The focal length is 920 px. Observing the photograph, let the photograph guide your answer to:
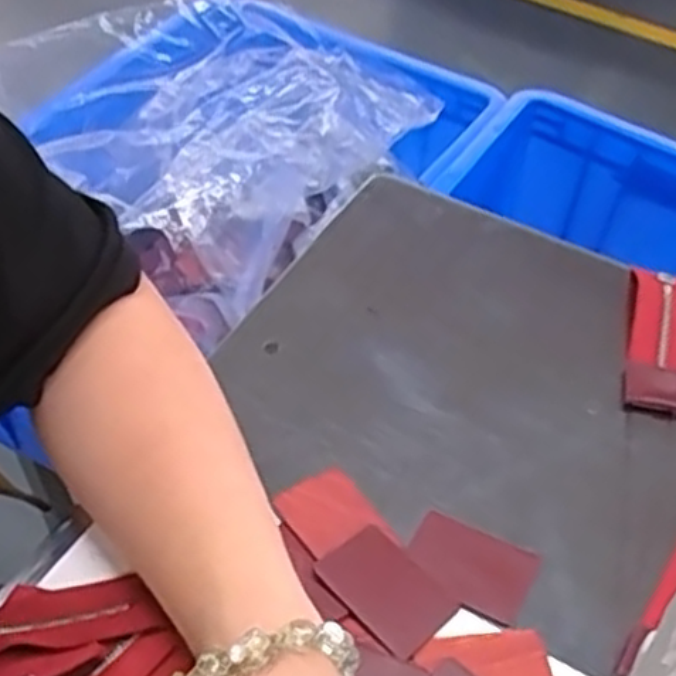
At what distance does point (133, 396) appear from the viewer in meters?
0.344

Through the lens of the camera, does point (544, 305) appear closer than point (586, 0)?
Yes

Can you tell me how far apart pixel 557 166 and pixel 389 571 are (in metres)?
0.677

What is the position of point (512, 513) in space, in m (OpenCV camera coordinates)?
(0.076, 0.076, 0.391)

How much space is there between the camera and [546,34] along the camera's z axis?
92.30 inches

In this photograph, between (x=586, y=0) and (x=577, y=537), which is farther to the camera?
(x=586, y=0)

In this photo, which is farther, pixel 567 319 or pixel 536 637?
pixel 567 319

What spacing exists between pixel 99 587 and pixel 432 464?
0.493ft

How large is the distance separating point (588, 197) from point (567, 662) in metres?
0.686

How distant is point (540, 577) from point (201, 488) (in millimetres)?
148

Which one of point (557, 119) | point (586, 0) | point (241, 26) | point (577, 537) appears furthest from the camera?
point (586, 0)

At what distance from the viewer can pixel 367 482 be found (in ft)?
1.302

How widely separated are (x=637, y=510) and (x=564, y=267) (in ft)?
0.497

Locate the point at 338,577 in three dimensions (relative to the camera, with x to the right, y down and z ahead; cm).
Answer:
(0.0, 9.6, 36.0)

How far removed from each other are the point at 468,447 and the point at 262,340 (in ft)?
0.377

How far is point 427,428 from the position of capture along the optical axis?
420 millimetres

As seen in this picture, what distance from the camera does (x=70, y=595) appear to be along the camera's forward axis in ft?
1.169

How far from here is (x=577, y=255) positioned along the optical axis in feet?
1.644

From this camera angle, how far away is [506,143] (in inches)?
37.83

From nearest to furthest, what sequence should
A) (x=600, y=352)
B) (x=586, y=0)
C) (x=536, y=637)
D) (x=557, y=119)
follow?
1. (x=536, y=637)
2. (x=600, y=352)
3. (x=557, y=119)
4. (x=586, y=0)

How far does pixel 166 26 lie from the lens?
794 mm

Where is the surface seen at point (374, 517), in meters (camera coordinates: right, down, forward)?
(0.016, 0.076, 0.383)

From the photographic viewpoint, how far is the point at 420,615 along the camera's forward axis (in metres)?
0.354
